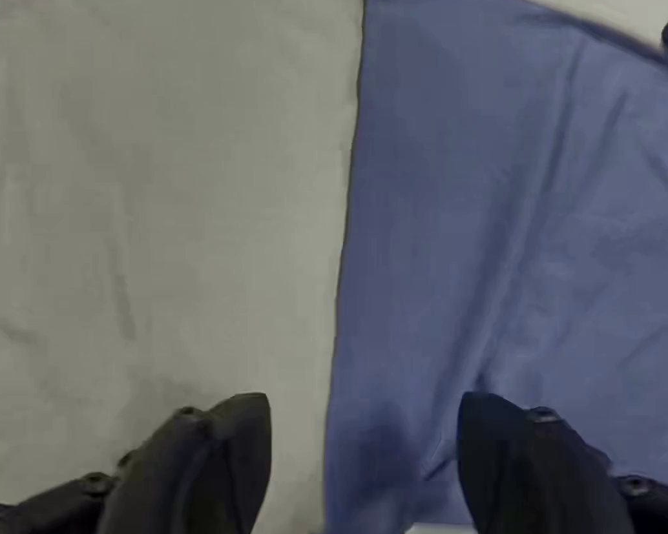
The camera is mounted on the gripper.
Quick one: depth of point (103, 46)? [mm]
230
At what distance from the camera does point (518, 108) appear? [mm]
228
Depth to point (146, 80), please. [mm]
213
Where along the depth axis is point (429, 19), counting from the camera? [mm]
265
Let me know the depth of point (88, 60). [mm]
222
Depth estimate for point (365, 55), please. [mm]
234
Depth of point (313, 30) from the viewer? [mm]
245
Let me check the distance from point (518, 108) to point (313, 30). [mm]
168
